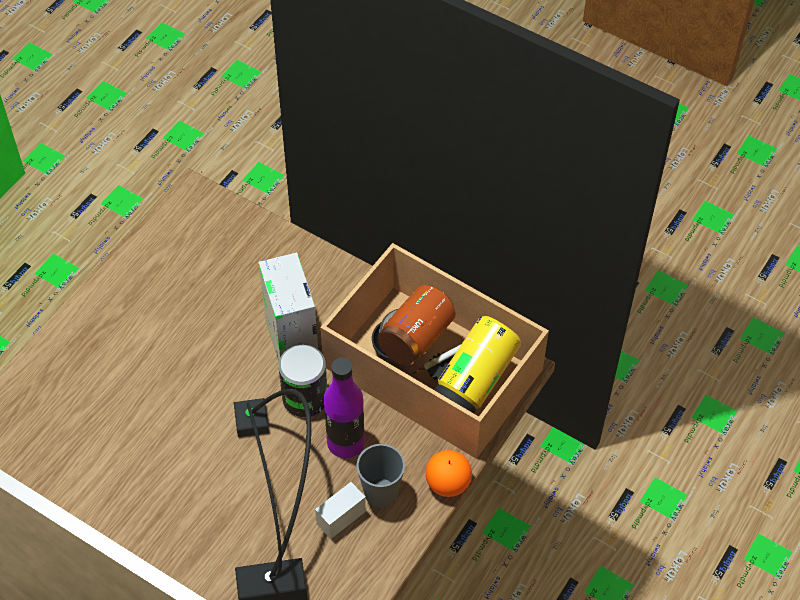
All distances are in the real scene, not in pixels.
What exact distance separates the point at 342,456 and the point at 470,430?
212 mm

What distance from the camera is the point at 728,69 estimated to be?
3.807 meters

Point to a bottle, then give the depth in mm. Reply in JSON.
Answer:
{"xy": [344, 412], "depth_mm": 2311}

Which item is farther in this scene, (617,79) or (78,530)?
(617,79)

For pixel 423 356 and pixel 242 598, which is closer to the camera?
pixel 242 598

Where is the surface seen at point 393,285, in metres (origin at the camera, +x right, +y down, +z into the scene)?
(-0.011, -0.025, 2.602)

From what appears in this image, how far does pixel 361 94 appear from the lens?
2808 millimetres

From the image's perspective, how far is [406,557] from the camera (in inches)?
91.90

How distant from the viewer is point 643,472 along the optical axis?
3251 mm

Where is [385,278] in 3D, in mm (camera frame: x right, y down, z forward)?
(-24, -36, 2550)

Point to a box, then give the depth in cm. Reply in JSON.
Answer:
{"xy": [287, 303], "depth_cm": 238.3}

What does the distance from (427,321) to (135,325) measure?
1.687ft

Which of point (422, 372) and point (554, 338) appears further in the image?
point (554, 338)

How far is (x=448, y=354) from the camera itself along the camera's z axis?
2448 millimetres

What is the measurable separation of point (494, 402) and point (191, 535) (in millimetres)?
508

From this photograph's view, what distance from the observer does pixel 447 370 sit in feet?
7.805

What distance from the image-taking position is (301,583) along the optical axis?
2.264 m

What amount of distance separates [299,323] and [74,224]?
53.75 inches

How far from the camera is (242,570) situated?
2275 millimetres
